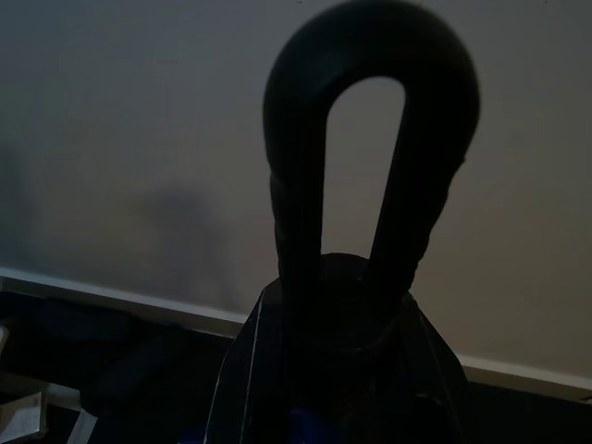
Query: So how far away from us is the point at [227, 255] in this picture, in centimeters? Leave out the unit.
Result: 52.5
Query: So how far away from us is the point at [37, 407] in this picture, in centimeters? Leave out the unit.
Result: 62.9
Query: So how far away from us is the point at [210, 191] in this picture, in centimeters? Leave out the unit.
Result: 43.0
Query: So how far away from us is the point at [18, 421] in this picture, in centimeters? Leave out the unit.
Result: 61.6
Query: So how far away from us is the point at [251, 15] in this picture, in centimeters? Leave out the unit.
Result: 27.4
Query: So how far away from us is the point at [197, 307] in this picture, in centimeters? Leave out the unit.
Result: 68.4
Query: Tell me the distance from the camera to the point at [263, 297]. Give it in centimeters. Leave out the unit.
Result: 8.1
